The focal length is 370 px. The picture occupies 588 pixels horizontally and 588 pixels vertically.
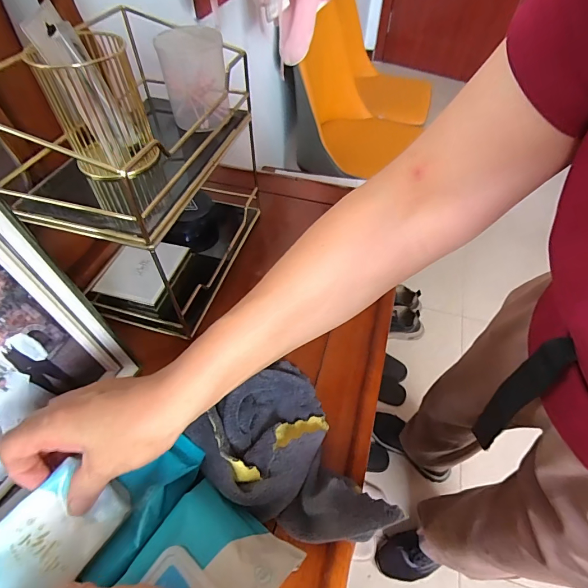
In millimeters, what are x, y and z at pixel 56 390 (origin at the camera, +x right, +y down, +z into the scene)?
(-215, 88, 333)

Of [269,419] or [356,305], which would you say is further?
[269,419]

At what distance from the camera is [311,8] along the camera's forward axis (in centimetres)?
103.5

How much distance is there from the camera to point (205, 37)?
39.5cm

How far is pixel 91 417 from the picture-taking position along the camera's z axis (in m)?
0.25

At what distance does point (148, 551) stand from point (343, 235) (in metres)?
0.28

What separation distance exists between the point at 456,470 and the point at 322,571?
0.93 m

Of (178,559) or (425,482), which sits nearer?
(178,559)

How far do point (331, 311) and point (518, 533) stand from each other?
18.49 inches

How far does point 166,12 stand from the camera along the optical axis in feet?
3.20

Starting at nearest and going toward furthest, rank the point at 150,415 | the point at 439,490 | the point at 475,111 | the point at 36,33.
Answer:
the point at 475,111, the point at 150,415, the point at 36,33, the point at 439,490

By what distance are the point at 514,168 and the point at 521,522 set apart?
0.51 metres

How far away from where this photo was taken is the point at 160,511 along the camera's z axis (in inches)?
11.54

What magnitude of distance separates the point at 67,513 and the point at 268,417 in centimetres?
17.5

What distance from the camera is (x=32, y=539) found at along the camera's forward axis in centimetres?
26.3

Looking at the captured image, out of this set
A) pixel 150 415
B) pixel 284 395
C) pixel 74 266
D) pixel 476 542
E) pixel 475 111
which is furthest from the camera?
pixel 476 542

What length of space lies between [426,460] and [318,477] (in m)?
0.87

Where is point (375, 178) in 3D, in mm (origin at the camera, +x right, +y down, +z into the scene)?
(61, -87, 275)

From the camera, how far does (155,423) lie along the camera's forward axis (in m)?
0.25

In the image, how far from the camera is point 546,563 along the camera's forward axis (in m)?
0.46

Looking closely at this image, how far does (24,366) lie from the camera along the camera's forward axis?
0.30 metres

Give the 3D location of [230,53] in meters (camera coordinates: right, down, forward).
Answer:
(-0.071, -0.269, 0.410)

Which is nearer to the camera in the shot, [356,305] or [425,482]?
[356,305]
